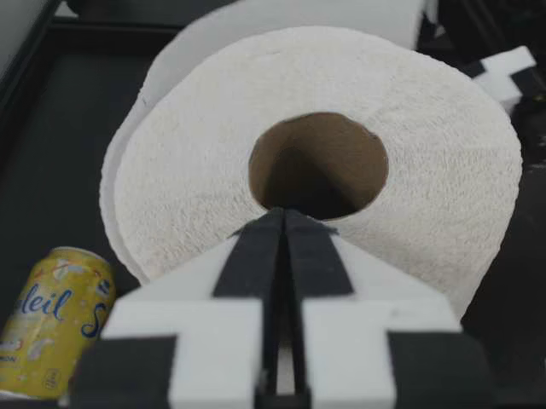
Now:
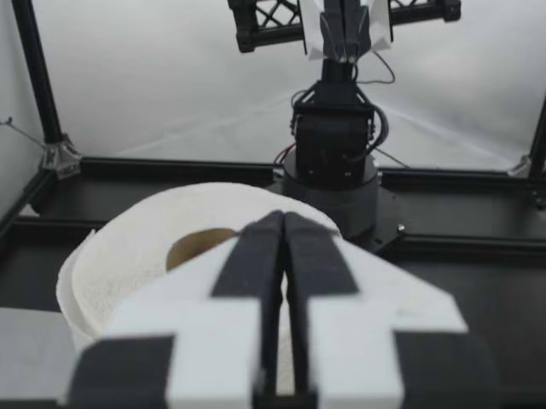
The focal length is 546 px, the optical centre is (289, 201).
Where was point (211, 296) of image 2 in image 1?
on the gripper
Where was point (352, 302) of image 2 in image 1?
on the gripper
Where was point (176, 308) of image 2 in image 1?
on the gripper
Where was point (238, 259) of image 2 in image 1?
on the gripper
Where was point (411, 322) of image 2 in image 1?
on the gripper
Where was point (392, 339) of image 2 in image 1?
on the gripper
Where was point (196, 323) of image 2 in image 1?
on the gripper
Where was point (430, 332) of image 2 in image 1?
on the gripper
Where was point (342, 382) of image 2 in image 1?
on the gripper
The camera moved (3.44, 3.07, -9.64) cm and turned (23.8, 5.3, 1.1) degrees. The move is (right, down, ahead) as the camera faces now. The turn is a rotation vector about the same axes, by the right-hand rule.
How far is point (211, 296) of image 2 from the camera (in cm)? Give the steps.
Same point in image 1: it moves with the camera, so can't triangulate
Depth ≈ 7.1 cm
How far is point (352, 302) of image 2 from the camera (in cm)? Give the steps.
Same point in image 1: it moves with the camera, so can't triangulate
Depth ≈ 7.0 cm
